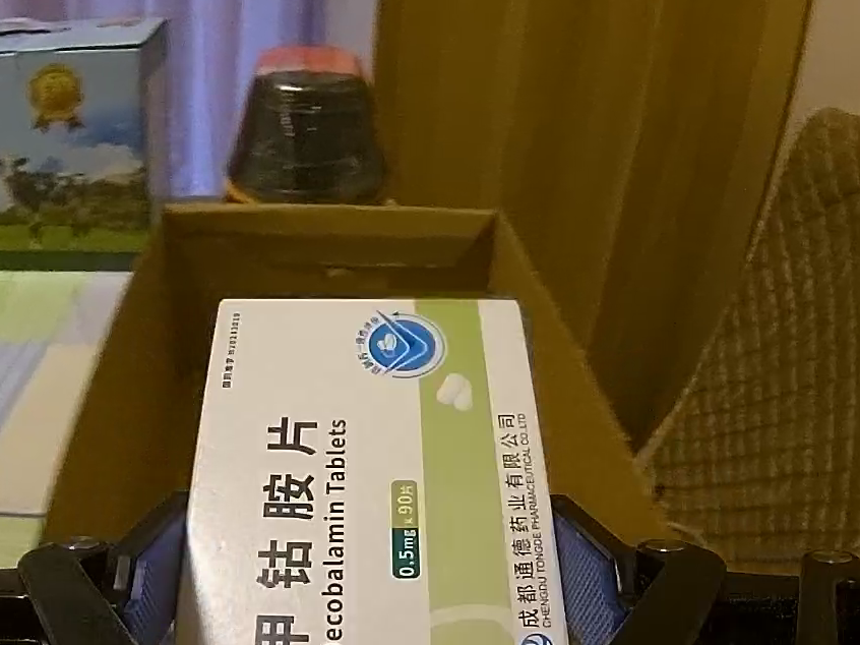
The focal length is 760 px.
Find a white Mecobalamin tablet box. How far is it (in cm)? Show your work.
Position in the image: (369, 520)
Endpoints: (188, 511), (552, 520)
Size in the image = √((552 − 188)² + (520 − 511)²) = 364 px
Actual size ≈ 6.3 cm
Depth = focal length × actual size / size in the image = 760 × 6.3 / 364 = 13.2 cm
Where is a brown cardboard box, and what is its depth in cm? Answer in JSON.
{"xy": [131, 442], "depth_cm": 36.8}
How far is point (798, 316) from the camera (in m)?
0.710
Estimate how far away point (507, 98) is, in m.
0.776
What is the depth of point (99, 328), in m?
0.574
